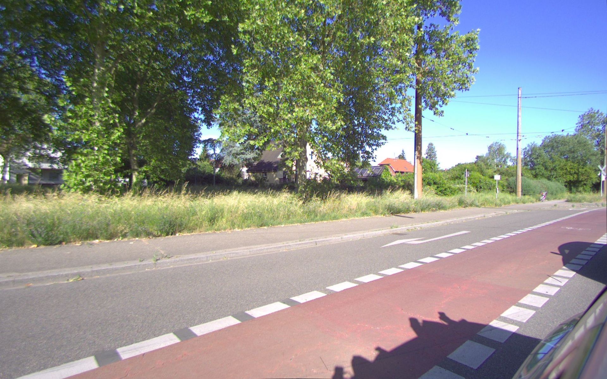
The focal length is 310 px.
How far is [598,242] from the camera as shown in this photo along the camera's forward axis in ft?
28.1

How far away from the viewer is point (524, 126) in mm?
29355

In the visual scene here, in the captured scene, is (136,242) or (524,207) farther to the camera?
(524,207)

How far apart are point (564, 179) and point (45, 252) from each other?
61698mm

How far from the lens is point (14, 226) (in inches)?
263

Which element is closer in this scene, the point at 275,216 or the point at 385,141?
the point at 275,216

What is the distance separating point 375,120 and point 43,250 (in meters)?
13.4

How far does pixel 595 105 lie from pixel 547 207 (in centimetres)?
5809

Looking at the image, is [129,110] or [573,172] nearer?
[129,110]

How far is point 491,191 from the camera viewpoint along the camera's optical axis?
31.2 meters

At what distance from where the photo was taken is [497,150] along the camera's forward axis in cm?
6868

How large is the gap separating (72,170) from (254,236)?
8.19 m

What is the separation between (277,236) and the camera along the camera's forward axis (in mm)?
8577

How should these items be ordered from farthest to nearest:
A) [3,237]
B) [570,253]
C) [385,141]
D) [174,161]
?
[174,161]
[385,141]
[570,253]
[3,237]

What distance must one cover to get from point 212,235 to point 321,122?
5.77 meters

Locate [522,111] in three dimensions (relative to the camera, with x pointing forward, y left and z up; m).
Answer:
(29.34, -20.85, 6.69)

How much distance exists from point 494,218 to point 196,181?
131ft

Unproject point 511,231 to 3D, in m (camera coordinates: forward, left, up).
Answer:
(10.65, -7.20, -1.49)

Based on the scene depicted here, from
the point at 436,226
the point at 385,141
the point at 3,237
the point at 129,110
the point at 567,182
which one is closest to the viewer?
the point at 3,237

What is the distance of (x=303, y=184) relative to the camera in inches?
637

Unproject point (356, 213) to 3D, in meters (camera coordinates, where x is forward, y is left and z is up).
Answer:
(13.43, -2.46, -1.12)

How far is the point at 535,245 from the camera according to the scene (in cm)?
805

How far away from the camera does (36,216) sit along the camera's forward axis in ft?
23.9
